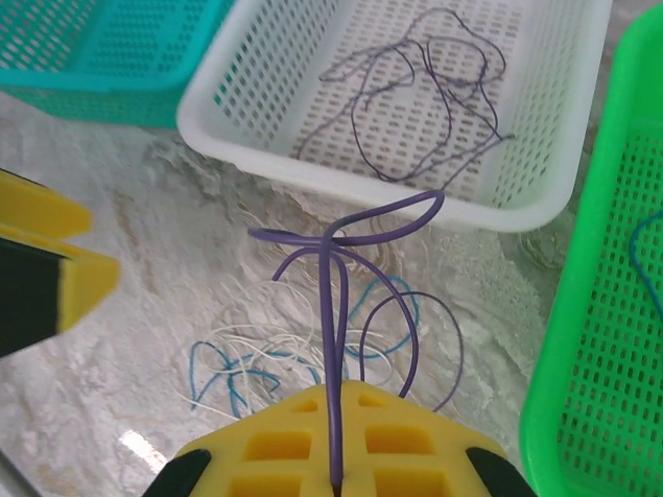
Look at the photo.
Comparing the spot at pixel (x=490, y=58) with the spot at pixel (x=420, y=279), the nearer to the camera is the spot at pixel (x=420, y=279).
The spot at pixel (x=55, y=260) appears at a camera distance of 16.9 centimeters.
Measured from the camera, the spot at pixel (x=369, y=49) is 41.6 centimeters away.
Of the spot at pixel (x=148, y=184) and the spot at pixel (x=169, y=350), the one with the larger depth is the spot at pixel (x=148, y=184).
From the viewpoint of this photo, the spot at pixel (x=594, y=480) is 26.3 centimeters away.
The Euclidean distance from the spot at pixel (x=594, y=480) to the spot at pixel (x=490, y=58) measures 36.0 centimeters.
